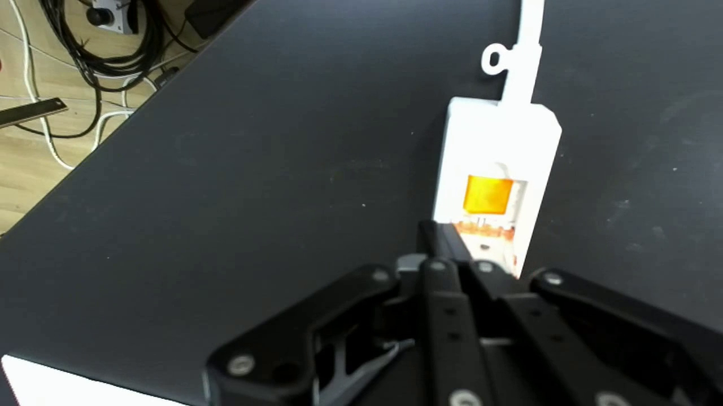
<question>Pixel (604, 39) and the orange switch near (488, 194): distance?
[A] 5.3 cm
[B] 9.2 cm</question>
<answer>[B] 9.2 cm</answer>
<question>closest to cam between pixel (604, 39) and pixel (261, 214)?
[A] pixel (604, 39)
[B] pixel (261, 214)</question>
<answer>[A] pixel (604, 39)</answer>
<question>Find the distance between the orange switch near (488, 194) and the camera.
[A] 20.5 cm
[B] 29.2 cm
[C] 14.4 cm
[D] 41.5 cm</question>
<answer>[A] 20.5 cm</answer>
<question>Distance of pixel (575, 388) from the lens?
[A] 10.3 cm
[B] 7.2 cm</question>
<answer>[B] 7.2 cm</answer>
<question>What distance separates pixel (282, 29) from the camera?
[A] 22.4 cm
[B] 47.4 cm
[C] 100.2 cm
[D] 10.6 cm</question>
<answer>[A] 22.4 cm</answer>
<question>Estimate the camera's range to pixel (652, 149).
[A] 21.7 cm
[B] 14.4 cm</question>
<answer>[A] 21.7 cm</answer>
